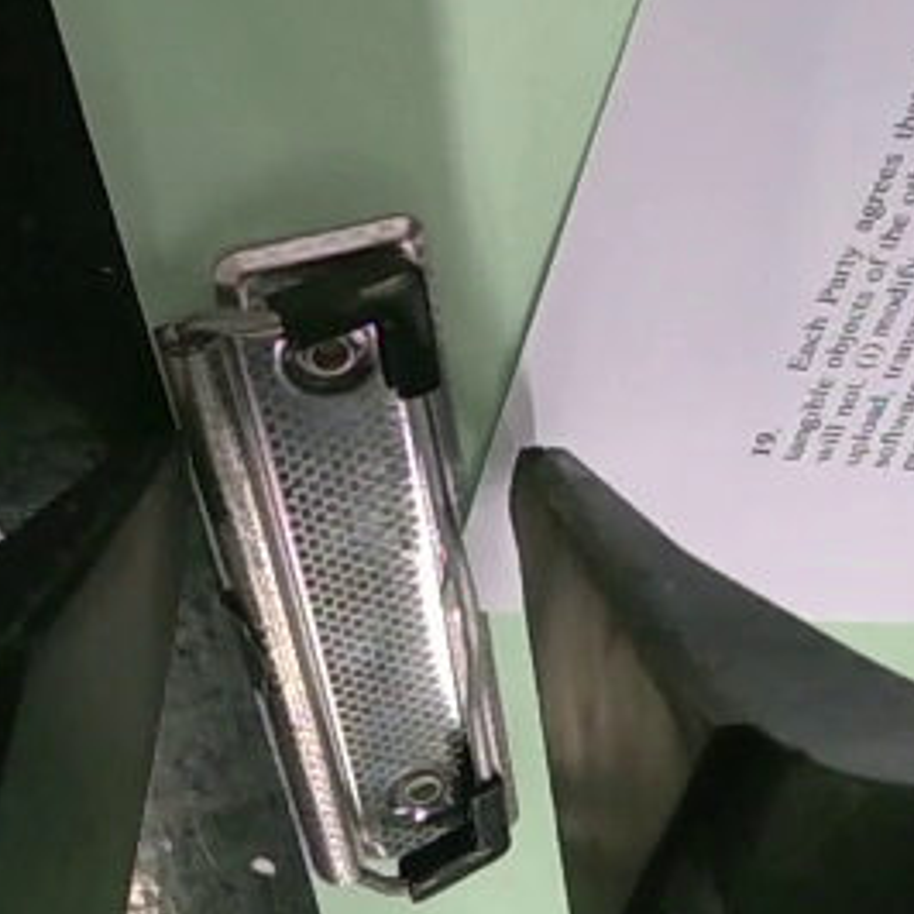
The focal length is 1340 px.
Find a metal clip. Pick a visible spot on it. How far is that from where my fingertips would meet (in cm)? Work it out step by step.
Where the fingertips would meet: pixel (345, 479), depth ~ 14.9 cm
Metal clip: pixel (307, 379), depth ~ 14.1 cm
Ahead = object depth - fingertip depth = 14.1 - 14.9 = -0.8 cm
Right of the fingertips ~ -0.4 cm
Down from the fingertips ~ -1.1 cm
Straight-line distance = sqrt(ahead**2 + right**2 + down**2) = sqrt((-0.8)**2 + (-0.4)**2 + (-1.1)**2) = 1.4 cm
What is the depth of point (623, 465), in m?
0.164
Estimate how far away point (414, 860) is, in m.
0.177
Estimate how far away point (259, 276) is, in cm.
13.9
